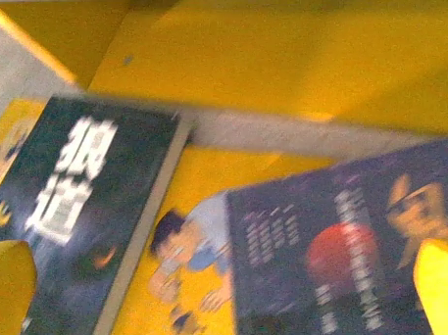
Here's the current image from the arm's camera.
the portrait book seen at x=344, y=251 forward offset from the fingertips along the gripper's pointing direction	8.1 cm
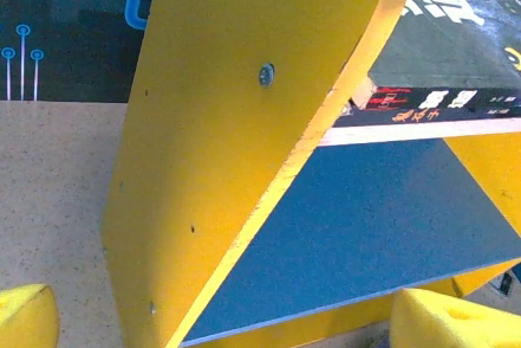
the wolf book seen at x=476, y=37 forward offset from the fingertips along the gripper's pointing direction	16.9 cm
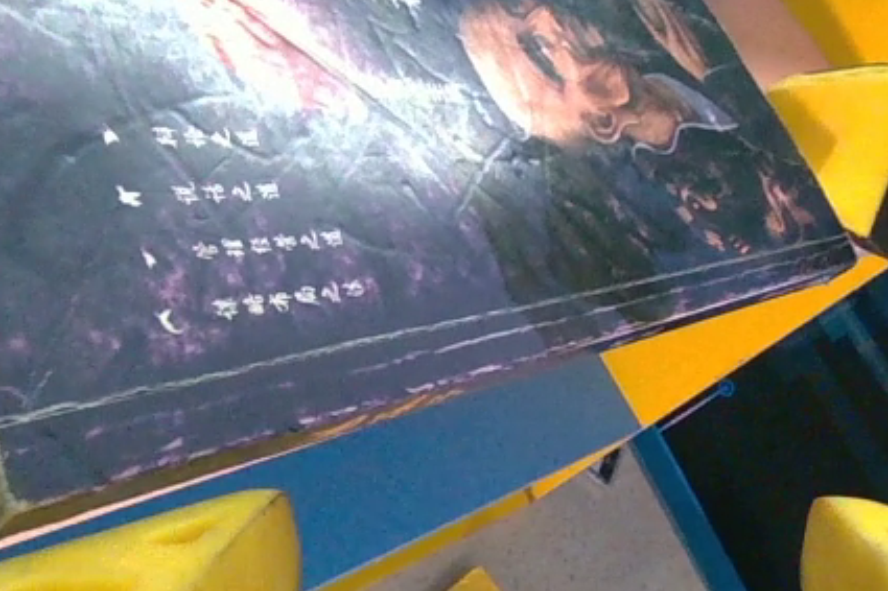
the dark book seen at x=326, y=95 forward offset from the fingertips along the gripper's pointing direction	4.6 cm
